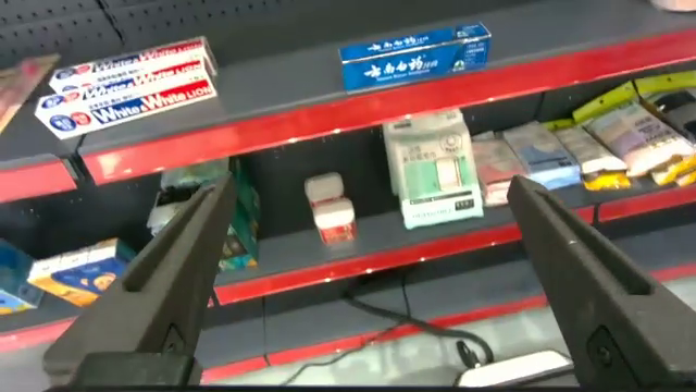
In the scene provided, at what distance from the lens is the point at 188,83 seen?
460 millimetres

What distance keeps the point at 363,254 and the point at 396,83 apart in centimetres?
41.7

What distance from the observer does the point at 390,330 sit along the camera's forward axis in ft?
3.432

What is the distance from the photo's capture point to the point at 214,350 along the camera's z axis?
3.521 feet

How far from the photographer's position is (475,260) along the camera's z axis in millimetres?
1153

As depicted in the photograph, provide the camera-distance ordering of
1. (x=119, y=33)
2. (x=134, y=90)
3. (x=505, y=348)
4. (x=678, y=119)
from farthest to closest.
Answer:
(x=505, y=348)
(x=678, y=119)
(x=119, y=33)
(x=134, y=90)

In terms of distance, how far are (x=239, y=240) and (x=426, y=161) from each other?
42.2cm

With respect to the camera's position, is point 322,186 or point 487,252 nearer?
point 322,186

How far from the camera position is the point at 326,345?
1044 millimetres

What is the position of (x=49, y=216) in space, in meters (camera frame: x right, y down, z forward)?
(-0.722, 0.028, 0.864)

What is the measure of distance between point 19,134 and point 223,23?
35.1 centimetres

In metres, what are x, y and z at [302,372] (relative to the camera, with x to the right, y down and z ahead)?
(-0.138, 0.520, 1.107)

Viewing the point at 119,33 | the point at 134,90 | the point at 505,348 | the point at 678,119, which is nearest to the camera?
the point at 134,90

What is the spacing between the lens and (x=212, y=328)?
1113 millimetres

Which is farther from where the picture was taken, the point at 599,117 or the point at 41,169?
the point at 599,117

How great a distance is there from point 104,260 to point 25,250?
1.405 feet

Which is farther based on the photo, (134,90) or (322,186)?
(322,186)

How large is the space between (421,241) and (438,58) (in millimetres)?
431

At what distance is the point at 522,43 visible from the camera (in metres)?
0.463

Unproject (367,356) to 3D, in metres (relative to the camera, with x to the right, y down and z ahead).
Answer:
(0.060, 0.469, 1.105)

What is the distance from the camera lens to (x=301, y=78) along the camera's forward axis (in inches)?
18.91

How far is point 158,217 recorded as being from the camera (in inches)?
25.38

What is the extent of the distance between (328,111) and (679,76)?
0.949 m
